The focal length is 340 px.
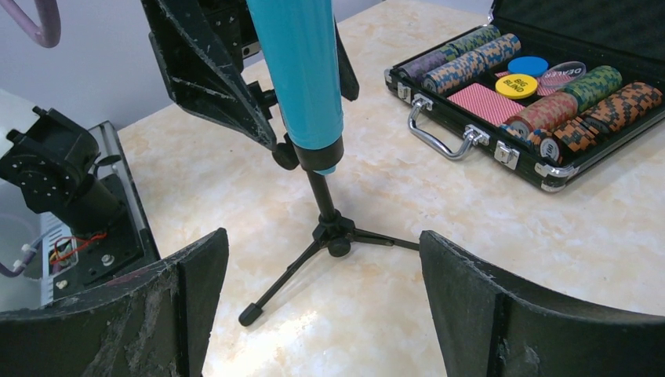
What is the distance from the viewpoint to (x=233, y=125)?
8.58 inches

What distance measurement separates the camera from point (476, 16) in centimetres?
67.0

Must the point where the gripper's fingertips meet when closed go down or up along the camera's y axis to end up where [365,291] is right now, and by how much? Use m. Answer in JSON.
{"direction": "down", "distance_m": 0.075}

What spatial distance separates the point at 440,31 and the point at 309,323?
0.597 meters

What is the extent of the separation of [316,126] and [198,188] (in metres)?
0.353

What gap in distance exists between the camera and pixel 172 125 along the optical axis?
2.009 ft

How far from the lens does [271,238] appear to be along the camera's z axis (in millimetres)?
388

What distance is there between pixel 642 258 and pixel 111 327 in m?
0.385

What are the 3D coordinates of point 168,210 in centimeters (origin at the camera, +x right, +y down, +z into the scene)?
(-22.1, 2.7, 45.6)

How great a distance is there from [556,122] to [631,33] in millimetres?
175

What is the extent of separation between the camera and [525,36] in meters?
0.509

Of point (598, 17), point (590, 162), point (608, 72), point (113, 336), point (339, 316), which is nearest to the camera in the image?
point (113, 336)

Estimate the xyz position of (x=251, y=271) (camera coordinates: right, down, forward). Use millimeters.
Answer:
(-87, 86, 363)

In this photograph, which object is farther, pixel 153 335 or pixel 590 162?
pixel 590 162

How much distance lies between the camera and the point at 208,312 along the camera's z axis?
124 millimetres

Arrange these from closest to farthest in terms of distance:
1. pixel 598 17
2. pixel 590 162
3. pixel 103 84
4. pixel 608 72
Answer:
1. pixel 590 162
2. pixel 608 72
3. pixel 598 17
4. pixel 103 84

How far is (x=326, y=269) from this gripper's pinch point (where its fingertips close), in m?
0.207

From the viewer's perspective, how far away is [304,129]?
6.91 inches

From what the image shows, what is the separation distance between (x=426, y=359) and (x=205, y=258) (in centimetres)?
22.3

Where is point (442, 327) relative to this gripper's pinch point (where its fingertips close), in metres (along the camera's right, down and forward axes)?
(0.043, 0.028, -0.029)

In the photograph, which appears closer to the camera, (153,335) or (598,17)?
(153,335)

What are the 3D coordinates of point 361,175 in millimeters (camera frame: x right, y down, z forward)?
(37, -19, 428)

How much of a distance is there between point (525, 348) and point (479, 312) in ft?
0.069

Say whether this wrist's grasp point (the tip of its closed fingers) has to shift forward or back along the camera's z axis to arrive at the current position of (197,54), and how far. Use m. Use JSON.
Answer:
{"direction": "forward", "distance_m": 0.055}

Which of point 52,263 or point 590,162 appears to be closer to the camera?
point 590,162

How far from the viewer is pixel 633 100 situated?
0.363 meters

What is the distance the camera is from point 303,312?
1.048ft
